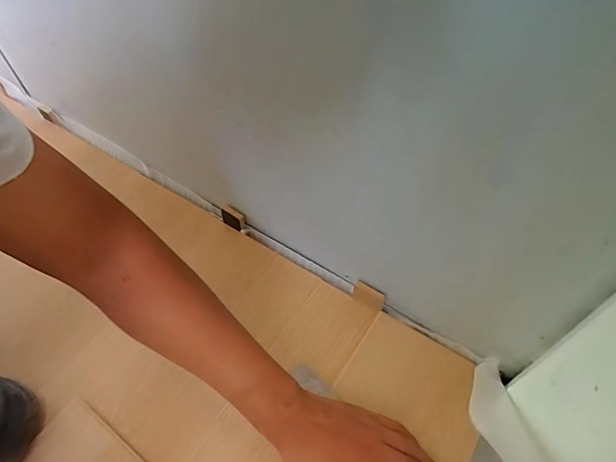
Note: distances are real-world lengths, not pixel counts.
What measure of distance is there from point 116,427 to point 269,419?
21.4 centimetres

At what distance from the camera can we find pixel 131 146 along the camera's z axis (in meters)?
1.096

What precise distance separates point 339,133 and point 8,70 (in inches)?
49.25

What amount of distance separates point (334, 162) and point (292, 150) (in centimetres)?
5.2

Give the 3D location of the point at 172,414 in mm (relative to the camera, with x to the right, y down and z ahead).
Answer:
(-159, 215, 456)

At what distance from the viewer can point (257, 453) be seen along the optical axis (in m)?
0.415

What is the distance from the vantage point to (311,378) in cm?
45.9

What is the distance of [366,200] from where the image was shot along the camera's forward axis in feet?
1.353

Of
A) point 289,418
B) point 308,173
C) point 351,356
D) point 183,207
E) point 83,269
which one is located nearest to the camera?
point 83,269

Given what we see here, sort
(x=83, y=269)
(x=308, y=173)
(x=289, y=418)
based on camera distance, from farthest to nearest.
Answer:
(x=308, y=173), (x=289, y=418), (x=83, y=269)

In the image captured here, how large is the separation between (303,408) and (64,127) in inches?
45.63

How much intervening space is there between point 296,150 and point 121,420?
0.377 m

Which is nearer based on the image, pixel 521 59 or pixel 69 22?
pixel 521 59

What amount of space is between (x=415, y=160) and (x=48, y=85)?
1206mm

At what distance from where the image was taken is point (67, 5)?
40.26 inches

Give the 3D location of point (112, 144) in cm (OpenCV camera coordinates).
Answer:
(-55.0, -24.4, 109.6)

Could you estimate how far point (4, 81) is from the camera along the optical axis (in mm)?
1122

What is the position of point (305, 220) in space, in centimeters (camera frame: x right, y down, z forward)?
(-0.3, -1.4, 50.2)

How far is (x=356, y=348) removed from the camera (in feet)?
1.626

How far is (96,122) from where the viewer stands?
1.120 m

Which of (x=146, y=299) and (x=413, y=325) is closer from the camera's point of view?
(x=146, y=299)

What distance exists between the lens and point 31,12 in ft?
3.480

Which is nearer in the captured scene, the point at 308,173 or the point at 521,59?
the point at 521,59
